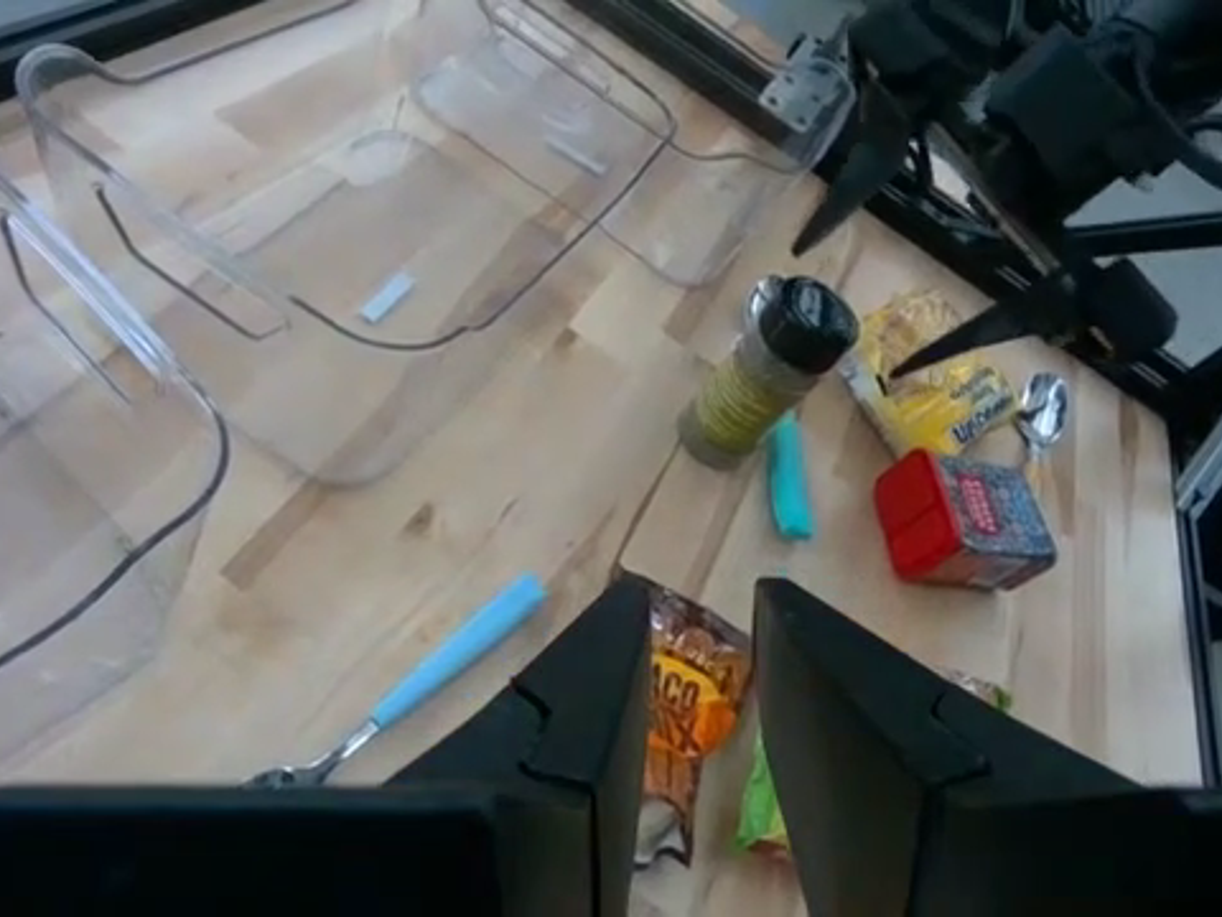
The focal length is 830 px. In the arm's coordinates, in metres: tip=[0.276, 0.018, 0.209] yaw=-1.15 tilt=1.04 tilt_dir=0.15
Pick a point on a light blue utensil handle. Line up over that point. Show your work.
Light blue utensil handle: at (512, 607)
Going straight down, the gripper lands at: (391, 885)
Error right in the image ~ 0.031 m
Error up in the image ~ 0.106 m
Image right, in the arm's axes = (cos(yaw), sin(yaw)) = (cos(-1.15), sin(-1.15)) = (0.408, -0.913)
Image up, in the arm's axes = (-sin(yaw), cos(yaw)) = (0.913, 0.408)
Move = error right * image right + error up * image up = 0.031 * (0.408, -0.913) + 0.106 * (0.913, 0.408) = (0.109, 0.015) m
Target = tip + move = (0.276, 0.018) + (0.109, 0.015) = (0.385, 0.033) m
Distance to move = sqrt(0.109**2 + 0.015**2) = 0.110 m
Already lined up (within 0.02 m)? 0.110 >= 0.02, so no
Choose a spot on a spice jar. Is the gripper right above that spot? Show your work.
Spice jar: at (803, 332)
Going straight down, the gripper lands at: (391, 885)
Error right in the image ~ 0.128 m
Error up in the image ~ 0.220 m
Image right, in the arm's axes = (cos(yaw), sin(yaw)) = (cos(-1.15), sin(-1.15)) = (0.408, -0.913)
Image up, in the arm's axes = (-sin(yaw), cos(yaw)) = (0.913, 0.408)
Move = error right * image right + error up * image up = 0.128 * (0.408, -0.913) + 0.220 * (0.913, 0.408) = (0.253, -0.027) m
Target = tip + move = (0.276, 0.018) + (0.253, -0.027) = (0.529, -0.009) m
Distance to move = sqrt(0.253**2 + (-0.027)**2) = 0.254 m
Lined up (within 0.02 m)? 0.254 >= 0.02, so no
